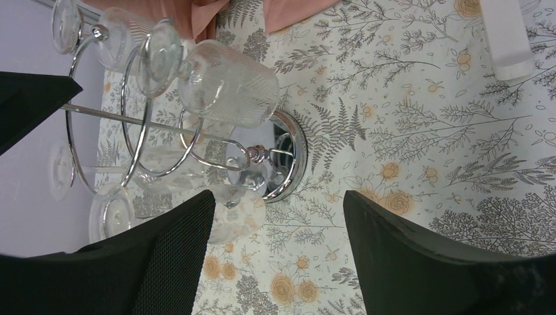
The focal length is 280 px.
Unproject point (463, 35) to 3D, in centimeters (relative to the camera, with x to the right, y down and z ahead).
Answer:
(20.4, -14.1, 31.4)

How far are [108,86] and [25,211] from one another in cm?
36.3

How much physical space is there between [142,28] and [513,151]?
40.5cm

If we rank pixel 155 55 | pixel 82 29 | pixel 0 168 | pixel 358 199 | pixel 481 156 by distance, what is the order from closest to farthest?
pixel 358 199
pixel 155 55
pixel 82 29
pixel 481 156
pixel 0 168

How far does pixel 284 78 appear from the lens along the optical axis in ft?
1.456

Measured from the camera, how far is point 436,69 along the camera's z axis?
32.6cm

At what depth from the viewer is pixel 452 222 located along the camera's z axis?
0.994ft

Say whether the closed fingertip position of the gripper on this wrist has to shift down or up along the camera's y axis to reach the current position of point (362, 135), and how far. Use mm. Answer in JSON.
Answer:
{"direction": "up", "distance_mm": 51}

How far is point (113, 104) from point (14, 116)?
614 mm

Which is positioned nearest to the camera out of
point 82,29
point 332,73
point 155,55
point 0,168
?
point 155,55

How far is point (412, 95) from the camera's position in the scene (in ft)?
1.108

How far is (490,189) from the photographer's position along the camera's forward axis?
28.8cm

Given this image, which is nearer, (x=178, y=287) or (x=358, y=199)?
(x=178, y=287)

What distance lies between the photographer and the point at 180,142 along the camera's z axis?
569 millimetres

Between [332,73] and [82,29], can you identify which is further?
[332,73]

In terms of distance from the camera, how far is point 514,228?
0.274 metres

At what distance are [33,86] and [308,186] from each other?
1.016ft

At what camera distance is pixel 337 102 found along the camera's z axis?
0.390 m

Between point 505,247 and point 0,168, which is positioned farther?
point 0,168

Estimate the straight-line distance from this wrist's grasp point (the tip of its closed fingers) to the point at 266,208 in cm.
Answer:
29.6

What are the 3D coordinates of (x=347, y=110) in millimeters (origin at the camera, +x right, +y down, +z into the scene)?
(89, -68, 382)

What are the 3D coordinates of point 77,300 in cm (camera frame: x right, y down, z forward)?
(-3.9, 2.7, 5.4)

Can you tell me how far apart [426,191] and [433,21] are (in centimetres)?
20.0

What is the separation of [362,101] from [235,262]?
31.9 cm

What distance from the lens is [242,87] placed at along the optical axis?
10.17 inches

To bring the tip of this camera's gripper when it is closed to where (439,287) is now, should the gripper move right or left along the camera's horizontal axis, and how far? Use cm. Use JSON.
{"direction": "right", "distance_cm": 3.5}

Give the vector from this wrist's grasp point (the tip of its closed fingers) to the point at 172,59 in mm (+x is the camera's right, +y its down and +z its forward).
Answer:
(-81, -95, 65)
